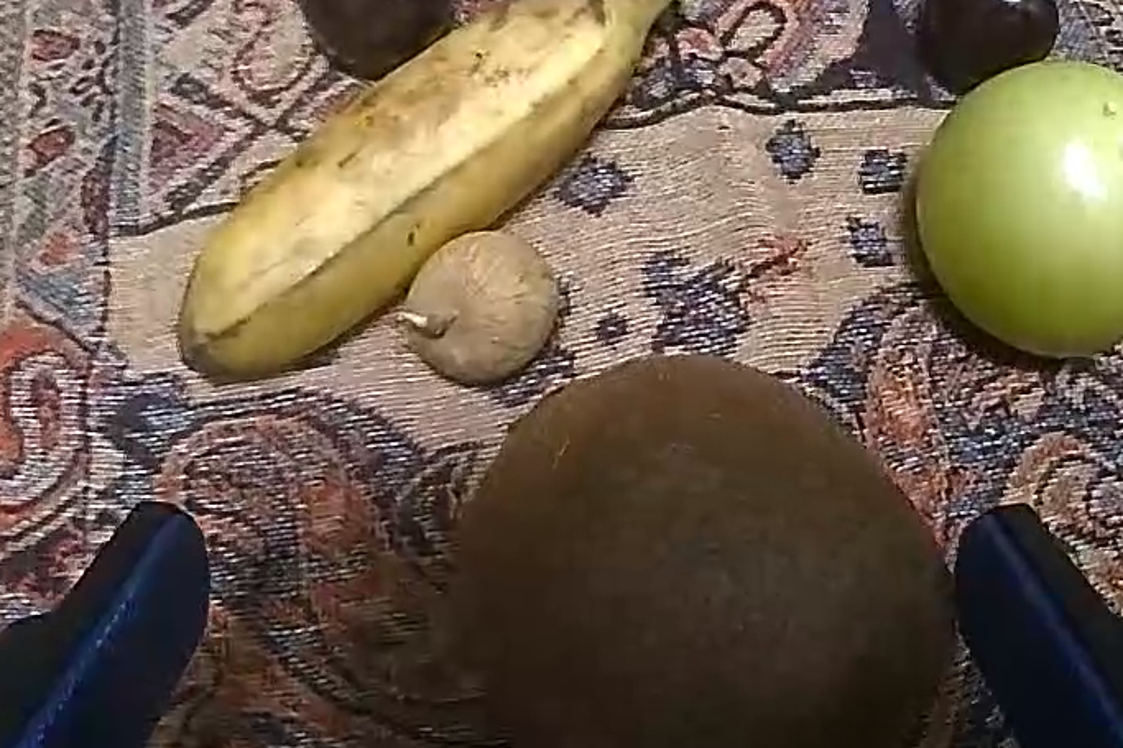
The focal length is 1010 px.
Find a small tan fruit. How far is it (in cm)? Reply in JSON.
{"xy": [485, 285], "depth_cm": 14.7}
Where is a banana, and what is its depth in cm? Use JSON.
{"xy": [411, 158], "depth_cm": 15.0}
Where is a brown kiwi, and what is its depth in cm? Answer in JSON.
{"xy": [699, 627], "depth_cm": 9.9}
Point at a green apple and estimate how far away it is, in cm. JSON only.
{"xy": [1056, 207], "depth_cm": 13.8}
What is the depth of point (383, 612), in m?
0.141
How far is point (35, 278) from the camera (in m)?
0.162
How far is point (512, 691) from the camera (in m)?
0.105
